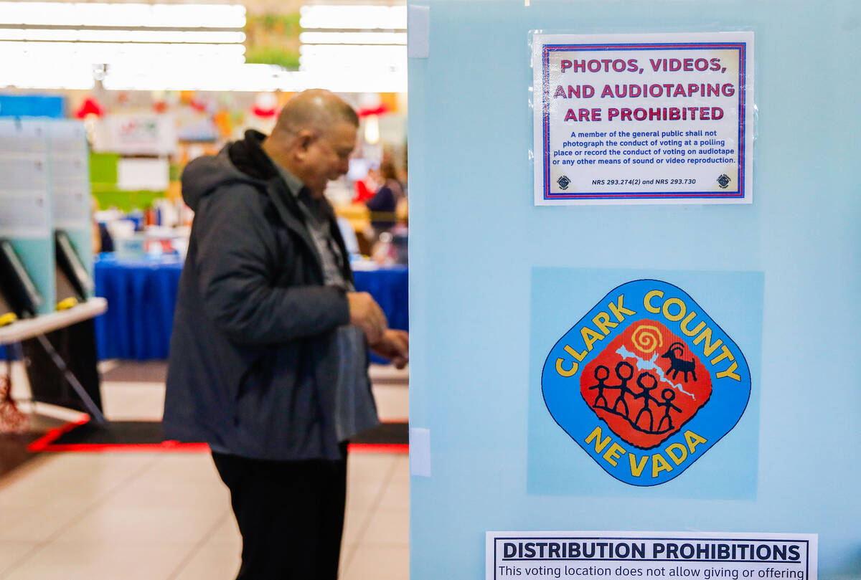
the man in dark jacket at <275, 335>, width Somewhere near 0.60 m.
